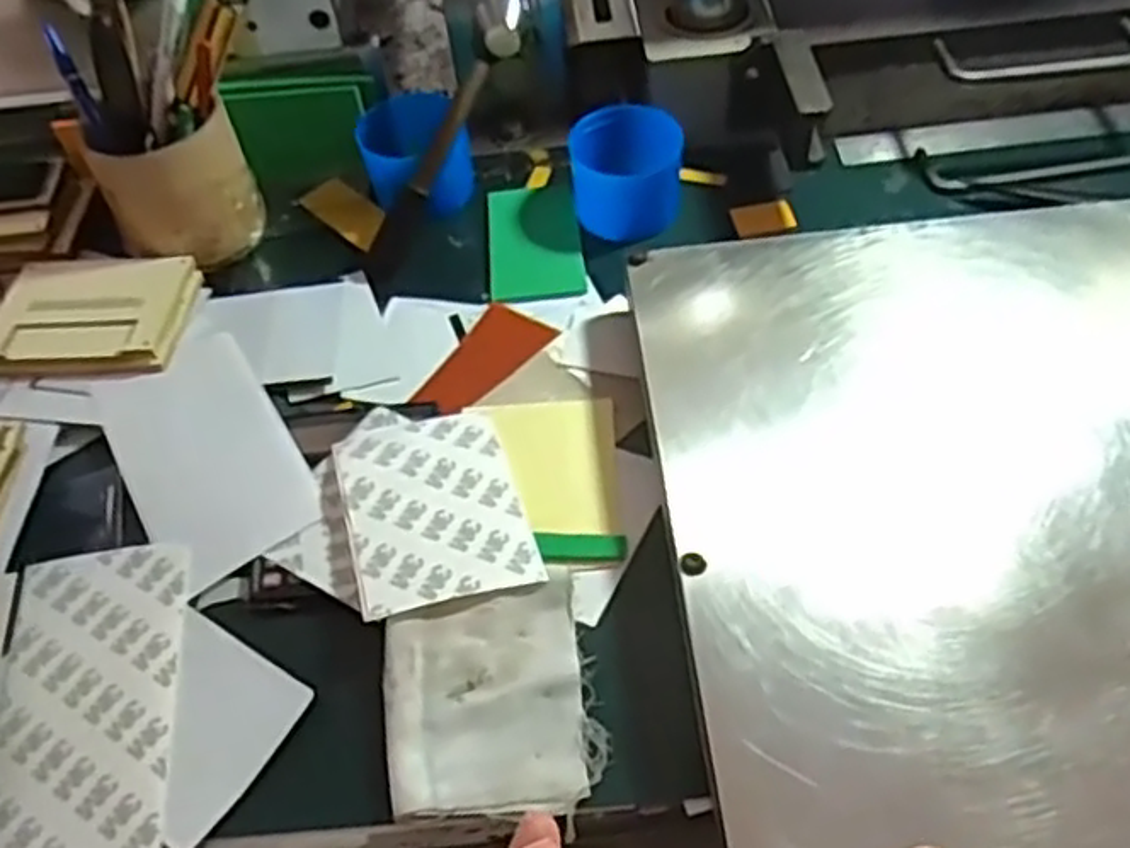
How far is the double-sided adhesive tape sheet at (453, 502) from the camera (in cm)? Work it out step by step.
Opposite edges: (381, 409), (427, 606)
Actual size ≈ 9.5 cm
Size in pixels = √((427 - 381)² + (606 - 409)²) = 202 px
Focal length ≈ 1010 px
Distance from the camera = focal length × actual size / size in pixels = 1010 × 9.5 / 202 = 47.5 cm
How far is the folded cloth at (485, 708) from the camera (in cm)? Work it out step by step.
Opposite edges: (550, 566), (550, 814)
Actual size ≈ 10.2 cm
Size in pixels = 814 - 566 = 248 px
Distance from the camera = focal length × actual size / size in pixels = 1010 × 10.2 / 248 = 41.5 cm
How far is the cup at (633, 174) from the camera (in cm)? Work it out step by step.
Opposite edges: (628, 103), (627, 243)
Actual size ≈ 8.3 cm
Size in pixels = √((628 - 627)² + (243 - 103)²) = 140 px
Distance from the camera = focal length × actual size / size in pixels = 1010 × 8.3 / 140 = 59.9 cm
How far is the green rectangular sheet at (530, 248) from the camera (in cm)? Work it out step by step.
Opposite edges: (555, 180), (555, 298)
Actual size ≈ 7.0 cm
Size in pixels = 298 - 180 = 118 px
Distance from the camera = focal length × actual size / size in pixels = 1010 × 7.0 / 118 = 59.9 cm
